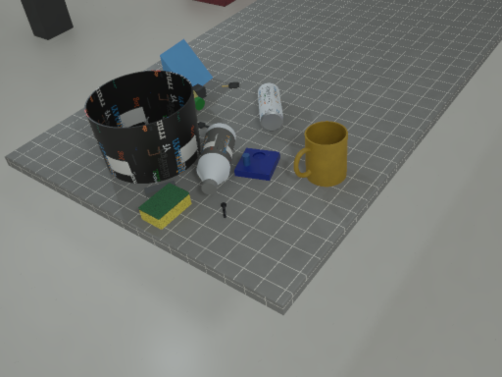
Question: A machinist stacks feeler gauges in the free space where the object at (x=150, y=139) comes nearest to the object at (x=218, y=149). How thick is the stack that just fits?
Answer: About 1.5 cm.

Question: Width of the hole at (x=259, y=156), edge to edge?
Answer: About 2.7 cm.

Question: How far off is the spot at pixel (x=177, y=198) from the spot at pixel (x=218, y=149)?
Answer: About 13.4 cm.

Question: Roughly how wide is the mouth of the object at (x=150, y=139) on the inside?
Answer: About 22.0 cm.

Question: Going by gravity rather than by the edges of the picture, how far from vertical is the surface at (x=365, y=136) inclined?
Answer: About 90 degrees.

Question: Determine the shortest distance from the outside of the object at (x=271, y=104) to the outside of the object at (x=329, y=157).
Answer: About 14.2 cm.

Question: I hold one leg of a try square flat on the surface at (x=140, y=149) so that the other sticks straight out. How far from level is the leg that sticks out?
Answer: About 3 degrees.

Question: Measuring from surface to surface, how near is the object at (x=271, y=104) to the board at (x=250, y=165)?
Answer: About 8.2 cm.

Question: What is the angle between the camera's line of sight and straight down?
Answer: About 49 degrees.

